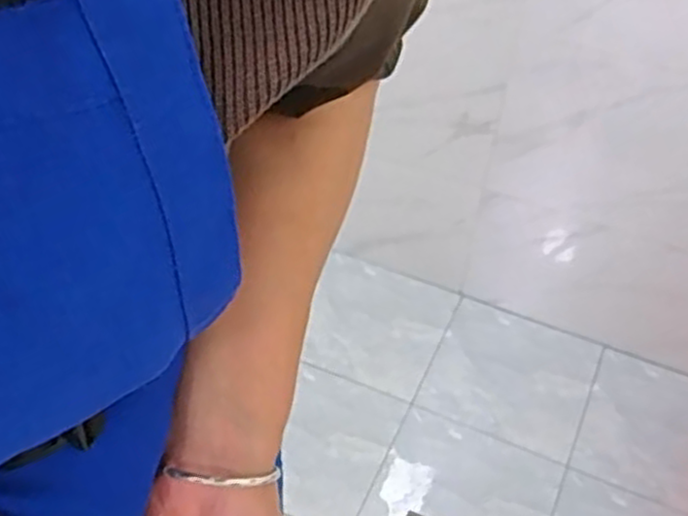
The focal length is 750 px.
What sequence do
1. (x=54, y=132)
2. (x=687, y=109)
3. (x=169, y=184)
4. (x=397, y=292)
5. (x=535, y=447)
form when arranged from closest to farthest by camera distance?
(x=54, y=132) < (x=169, y=184) < (x=687, y=109) < (x=535, y=447) < (x=397, y=292)

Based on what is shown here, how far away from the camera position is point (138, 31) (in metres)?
0.153

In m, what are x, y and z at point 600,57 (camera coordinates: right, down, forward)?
(0.372, -0.284, 1.147)

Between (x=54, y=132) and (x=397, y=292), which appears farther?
(x=397, y=292)

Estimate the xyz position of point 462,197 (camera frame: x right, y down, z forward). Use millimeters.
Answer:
(207, -100, 1349)

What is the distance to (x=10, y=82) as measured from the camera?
14.3 cm

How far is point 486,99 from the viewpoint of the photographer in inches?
47.57

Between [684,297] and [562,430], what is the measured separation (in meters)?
0.309

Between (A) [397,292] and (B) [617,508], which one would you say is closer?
(B) [617,508]

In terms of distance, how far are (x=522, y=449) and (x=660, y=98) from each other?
59.6cm

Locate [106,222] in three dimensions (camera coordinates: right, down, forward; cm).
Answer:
(-5.2, -0.7, 16.5)

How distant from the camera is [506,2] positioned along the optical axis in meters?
1.108

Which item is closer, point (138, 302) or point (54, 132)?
point (54, 132)

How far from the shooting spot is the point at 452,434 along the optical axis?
129.2 cm

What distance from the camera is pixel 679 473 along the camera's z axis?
1.235m

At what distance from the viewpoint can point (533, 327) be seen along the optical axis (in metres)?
1.468

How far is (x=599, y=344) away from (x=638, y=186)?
32.6 centimetres

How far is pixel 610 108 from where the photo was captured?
1.214 metres

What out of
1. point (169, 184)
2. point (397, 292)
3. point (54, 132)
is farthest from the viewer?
point (397, 292)

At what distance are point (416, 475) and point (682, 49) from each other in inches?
29.54

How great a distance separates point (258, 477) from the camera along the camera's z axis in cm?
32.4

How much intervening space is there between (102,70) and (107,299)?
0.176 ft

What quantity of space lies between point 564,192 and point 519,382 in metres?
0.343
